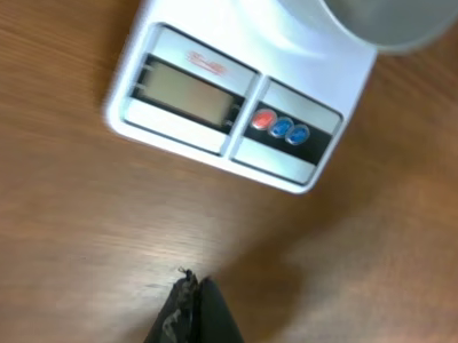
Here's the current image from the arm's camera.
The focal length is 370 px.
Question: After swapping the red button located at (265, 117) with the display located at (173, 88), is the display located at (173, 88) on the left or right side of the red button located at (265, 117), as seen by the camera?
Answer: right

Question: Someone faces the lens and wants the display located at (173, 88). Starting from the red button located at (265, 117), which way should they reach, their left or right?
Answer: right

